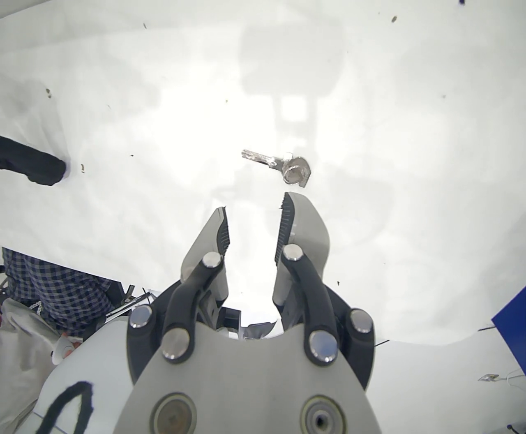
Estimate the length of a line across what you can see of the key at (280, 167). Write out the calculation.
Physical size ≈ 6.0 cm
Endpoints: (246, 159), (310, 174)
Apparent size = √((310 - 246)² + (174 - 159)²) = 66 px
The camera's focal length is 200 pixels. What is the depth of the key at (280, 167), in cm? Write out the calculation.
Distance = focal length · physical size / apparent size = 200 · 6.0 / 66 = 18.2 cm
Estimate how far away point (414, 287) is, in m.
0.22
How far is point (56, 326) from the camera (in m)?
0.58
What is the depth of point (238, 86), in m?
0.15
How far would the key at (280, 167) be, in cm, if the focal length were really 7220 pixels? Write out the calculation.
Distance = focal length · physical size / apparent size = 7220 · 6.0 / 66 = 656.4 cm
